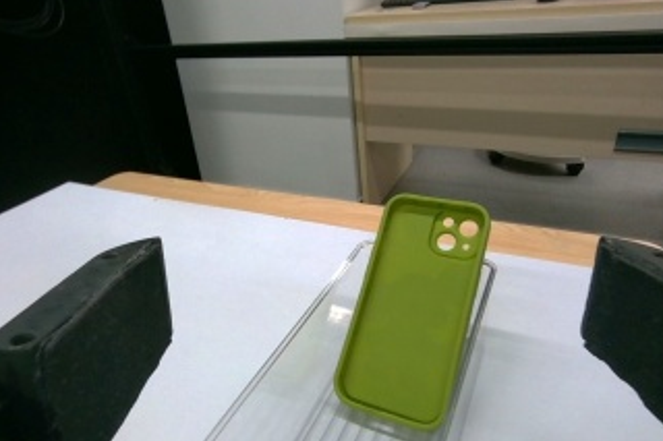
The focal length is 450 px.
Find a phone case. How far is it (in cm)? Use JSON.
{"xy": [409, 326], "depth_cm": 30.1}
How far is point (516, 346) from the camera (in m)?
0.33
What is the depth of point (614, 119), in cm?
124.4
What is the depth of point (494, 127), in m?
1.40
